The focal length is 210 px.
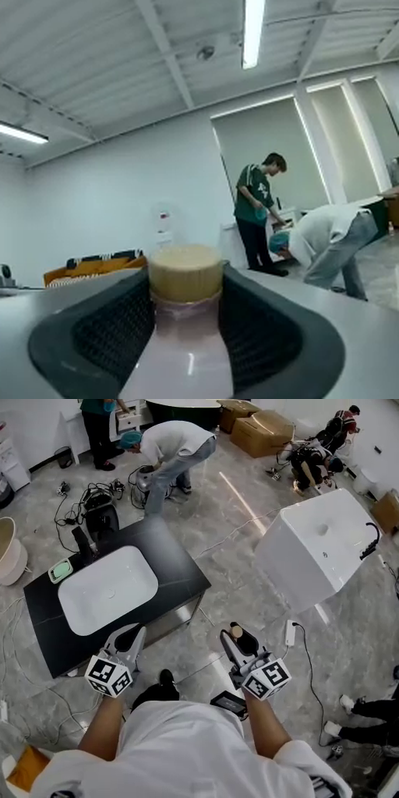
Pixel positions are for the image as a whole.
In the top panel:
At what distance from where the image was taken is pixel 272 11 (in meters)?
1.733

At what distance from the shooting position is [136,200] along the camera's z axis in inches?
142.85

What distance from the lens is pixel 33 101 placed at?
215.4 centimetres

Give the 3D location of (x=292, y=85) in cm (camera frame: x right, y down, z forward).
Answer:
(169.4, -195.0, 329.0)

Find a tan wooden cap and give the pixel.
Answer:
(188, 273)

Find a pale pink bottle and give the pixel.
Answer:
(175,379)

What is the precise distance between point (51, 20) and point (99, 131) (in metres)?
2.421

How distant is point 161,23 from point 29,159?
161.21 inches

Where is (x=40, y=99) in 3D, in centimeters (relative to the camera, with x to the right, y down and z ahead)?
(-211.3, -125.1, 220.3)

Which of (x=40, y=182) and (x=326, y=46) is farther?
(x=40, y=182)

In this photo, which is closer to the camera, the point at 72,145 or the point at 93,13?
the point at 93,13

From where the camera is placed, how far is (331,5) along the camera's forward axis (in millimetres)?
1531

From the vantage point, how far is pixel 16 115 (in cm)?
230.2

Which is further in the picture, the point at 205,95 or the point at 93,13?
the point at 205,95

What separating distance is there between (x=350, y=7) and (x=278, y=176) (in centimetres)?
262.8

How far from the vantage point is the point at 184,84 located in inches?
101.16

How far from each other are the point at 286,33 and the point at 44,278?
17.231ft

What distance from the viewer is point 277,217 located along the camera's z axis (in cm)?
271.8

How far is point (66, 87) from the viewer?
2.140m
